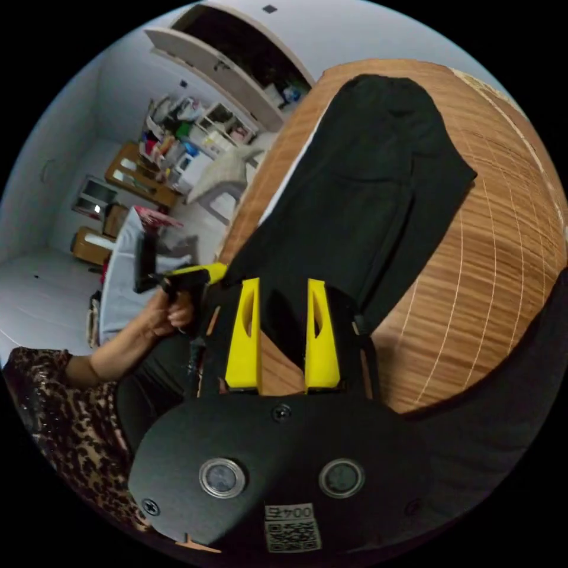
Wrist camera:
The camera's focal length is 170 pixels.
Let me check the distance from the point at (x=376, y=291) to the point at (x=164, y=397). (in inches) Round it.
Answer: 19 inches
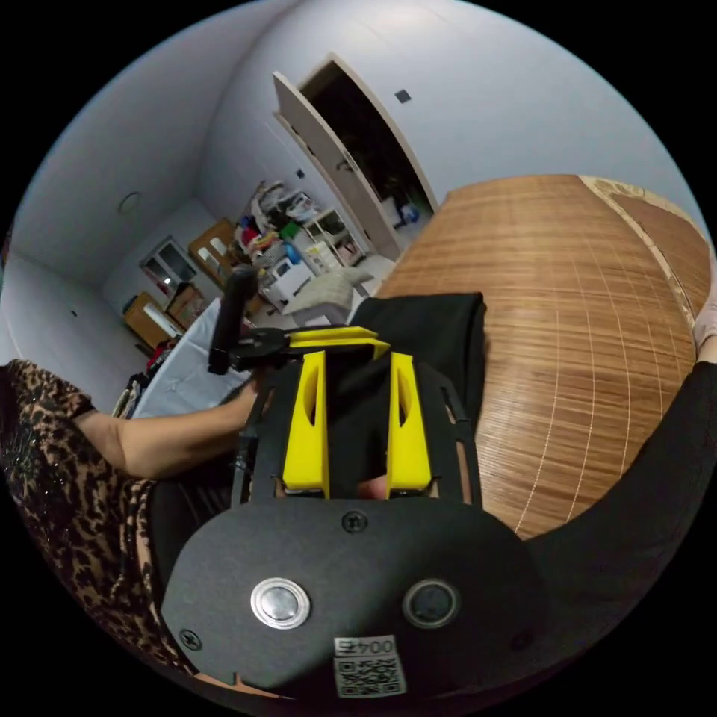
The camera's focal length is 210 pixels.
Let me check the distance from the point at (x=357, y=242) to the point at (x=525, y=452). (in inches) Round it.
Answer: 129 inches
